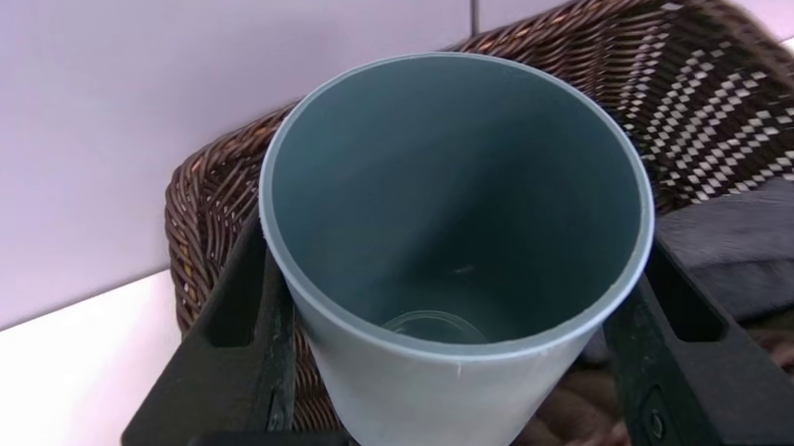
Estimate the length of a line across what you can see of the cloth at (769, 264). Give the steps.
Real span ≈ 4.9 cm
Endpoints: (746, 192), (783, 308)
Apparent span = √((783 − 746)² + (308 − 192)²) = 122 px
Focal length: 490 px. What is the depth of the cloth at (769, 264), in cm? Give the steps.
Distance from the camera = focal length × real span ÷ apparent span = 490 × 4.9 ÷ 122 = 19.7 cm
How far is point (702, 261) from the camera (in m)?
0.199
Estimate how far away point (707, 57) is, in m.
0.253
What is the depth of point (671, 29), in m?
0.262
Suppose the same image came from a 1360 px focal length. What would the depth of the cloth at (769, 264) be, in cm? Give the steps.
Distance from the camera = focal length × real span ÷ apparent span = 1360 × 4.9 ÷ 122 = 54.6 cm
